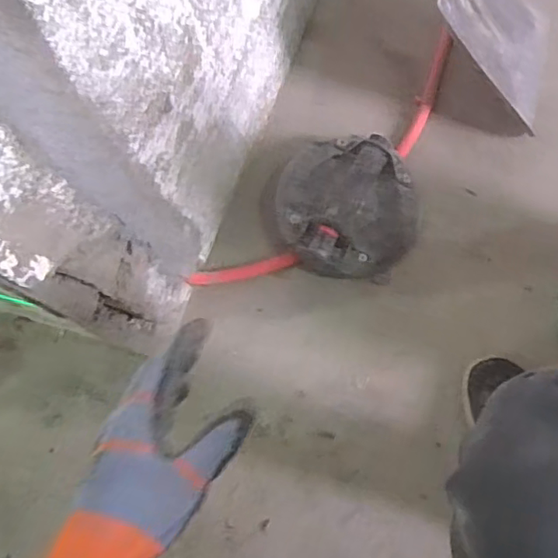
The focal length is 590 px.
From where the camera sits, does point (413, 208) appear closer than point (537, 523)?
No

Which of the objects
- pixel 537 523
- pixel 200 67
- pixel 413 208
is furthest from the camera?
pixel 413 208

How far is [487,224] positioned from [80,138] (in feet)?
1.67

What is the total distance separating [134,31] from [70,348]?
0.41 metres

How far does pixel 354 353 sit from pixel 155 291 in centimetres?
24.8

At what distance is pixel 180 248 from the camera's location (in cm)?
70.2

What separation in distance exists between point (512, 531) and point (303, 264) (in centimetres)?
52.2

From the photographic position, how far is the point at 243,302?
76.6 cm

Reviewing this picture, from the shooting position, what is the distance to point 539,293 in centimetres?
70.2

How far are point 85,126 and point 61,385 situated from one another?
386 millimetres

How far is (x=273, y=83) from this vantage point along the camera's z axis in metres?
0.81

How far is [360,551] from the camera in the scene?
0.66m

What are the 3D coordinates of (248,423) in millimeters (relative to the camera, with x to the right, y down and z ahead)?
(-16, 90, 390)

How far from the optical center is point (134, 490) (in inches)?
14.34

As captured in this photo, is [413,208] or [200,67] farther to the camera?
[413,208]

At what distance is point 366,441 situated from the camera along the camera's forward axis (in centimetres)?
69.0

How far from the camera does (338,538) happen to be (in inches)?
26.16

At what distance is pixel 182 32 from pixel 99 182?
0.17m

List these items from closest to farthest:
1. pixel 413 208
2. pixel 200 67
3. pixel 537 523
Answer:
pixel 537 523, pixel 200 67, pixel 413 208

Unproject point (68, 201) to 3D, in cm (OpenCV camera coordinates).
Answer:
(-15.7, -6.2, 48.1)

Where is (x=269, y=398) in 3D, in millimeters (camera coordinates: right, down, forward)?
(-5, 137, 715)

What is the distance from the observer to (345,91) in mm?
847
